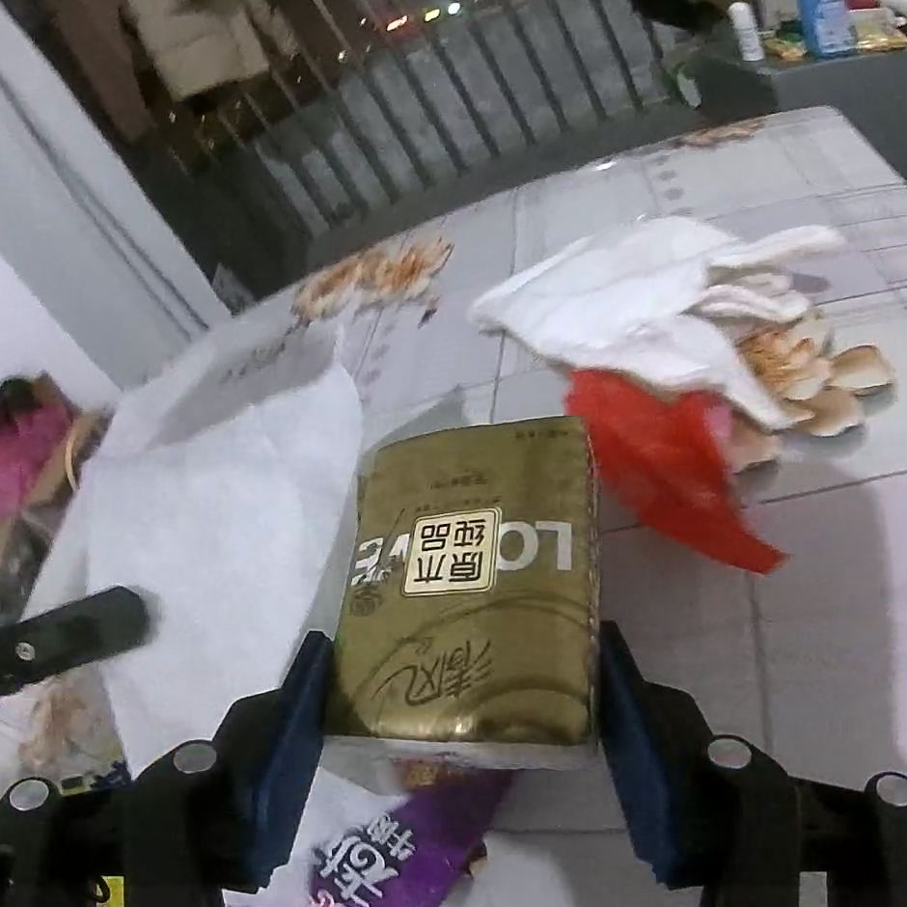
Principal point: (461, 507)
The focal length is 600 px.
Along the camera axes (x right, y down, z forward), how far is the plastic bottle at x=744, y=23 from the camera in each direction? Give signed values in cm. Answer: (45.4, -74.7, 63.6)
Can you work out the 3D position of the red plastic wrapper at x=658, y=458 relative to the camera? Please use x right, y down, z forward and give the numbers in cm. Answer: (6.1, -1.2, 17.4)
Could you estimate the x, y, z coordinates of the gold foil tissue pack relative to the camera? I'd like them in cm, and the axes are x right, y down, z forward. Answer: (0.2, 2.7, 10.8)
